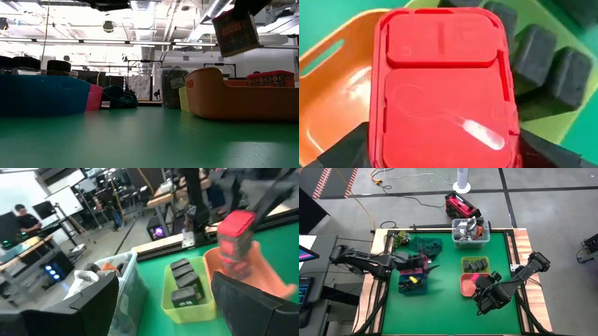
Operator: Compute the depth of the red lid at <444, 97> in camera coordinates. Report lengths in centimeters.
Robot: 9.0 centimeters
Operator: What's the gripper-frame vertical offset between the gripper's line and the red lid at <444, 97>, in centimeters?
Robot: 2.1 centimeters up
